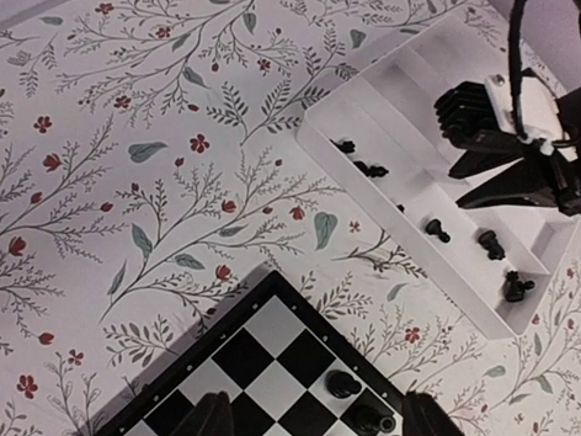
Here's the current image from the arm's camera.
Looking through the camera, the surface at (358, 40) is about 42.5 centimetres away.
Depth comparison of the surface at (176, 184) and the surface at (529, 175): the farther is the surface at (176, 184).
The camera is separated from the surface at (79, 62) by 34.1 centimetres.
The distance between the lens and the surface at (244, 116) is 36.0 centimetres.
